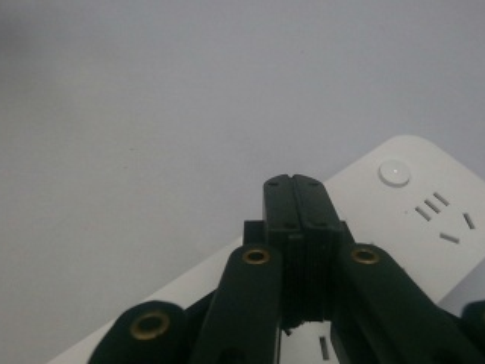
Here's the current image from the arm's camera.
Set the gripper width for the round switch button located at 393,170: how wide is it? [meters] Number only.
0.014

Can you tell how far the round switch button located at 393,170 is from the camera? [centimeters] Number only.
15.4

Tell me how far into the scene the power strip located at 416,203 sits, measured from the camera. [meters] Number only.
0.146

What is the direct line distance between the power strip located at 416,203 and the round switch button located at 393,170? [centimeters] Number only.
1.9

